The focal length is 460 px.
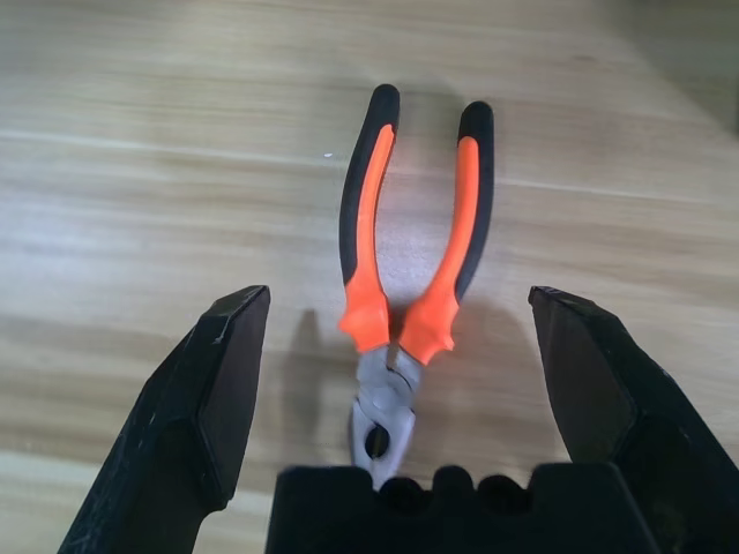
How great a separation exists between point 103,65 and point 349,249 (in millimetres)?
141

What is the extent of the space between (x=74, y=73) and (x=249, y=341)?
0.561ft

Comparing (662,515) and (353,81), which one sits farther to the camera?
(353,81)

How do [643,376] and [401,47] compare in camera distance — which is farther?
[401,47]

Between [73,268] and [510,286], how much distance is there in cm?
17.9

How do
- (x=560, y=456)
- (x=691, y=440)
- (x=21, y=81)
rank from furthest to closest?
(x=21, y=81) → (x=560, y=456) → (x=691, y=440)

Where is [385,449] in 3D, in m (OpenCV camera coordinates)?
(0.007, 0.062, 0.160)

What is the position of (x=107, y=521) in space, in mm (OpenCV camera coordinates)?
(-35, 34, 61)

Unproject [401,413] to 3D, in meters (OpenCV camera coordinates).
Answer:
(0.013, 0.049, 0.158)

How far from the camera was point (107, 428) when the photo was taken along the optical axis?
0.588 ft

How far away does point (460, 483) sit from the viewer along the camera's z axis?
58 millimetres

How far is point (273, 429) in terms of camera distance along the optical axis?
0.17 metres

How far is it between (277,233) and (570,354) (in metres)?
0.12

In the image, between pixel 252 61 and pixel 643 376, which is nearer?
pixel 643 376

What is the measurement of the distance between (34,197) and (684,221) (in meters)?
0.26

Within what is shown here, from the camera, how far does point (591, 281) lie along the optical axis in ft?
0.55

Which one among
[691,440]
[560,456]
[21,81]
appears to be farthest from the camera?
[21,81]

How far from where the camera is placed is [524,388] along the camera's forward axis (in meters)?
0.17

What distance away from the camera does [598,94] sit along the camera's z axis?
17.5 centimetres

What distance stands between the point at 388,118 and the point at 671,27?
116 millimetres

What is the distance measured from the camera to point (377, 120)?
0.17m

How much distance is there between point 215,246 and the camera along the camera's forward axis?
0.603 ft

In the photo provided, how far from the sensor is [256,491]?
0.17 metres
